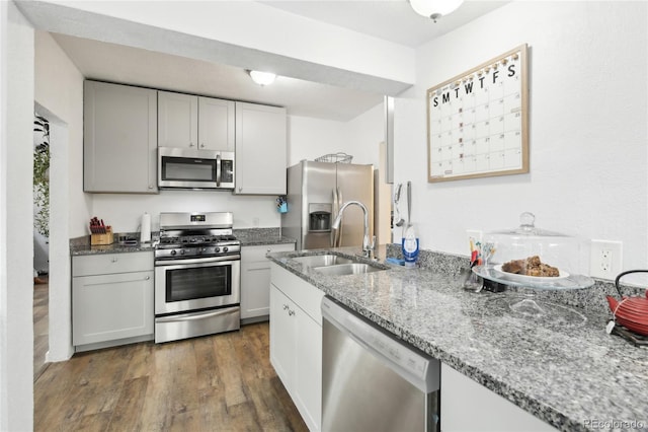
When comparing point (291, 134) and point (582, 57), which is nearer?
point (582, 57)

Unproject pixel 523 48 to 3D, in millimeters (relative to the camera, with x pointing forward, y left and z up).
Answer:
(1288, -860, 721)

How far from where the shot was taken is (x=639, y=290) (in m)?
0.95

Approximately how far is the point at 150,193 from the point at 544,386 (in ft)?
11.0

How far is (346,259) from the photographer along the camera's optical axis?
2.15 meters

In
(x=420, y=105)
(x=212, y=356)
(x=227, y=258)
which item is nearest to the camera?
(x=420, y=105)

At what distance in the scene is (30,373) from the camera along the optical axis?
1.31 metres

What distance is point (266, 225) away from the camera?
3852mm

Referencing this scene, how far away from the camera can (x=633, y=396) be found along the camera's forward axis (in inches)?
22.2

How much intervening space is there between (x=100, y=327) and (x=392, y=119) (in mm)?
2962

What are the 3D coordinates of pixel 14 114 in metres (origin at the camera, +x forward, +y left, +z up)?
(1.17, 1.21, 0.40)

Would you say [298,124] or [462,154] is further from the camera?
[298,124]

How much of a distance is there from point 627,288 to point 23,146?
2.30 metres

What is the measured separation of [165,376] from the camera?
7.23 ft

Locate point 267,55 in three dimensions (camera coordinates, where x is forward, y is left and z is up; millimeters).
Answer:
(1531, 287, 820)

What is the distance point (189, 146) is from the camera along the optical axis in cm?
315

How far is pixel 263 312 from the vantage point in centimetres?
323

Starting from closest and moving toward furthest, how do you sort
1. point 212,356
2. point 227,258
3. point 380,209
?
point 212,356
point 227,258
point 380,209

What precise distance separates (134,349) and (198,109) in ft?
7.87

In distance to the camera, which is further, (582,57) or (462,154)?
(462,154)

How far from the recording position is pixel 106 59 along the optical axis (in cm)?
246

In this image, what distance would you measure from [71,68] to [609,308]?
375 cm

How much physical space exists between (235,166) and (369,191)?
1.56 metres
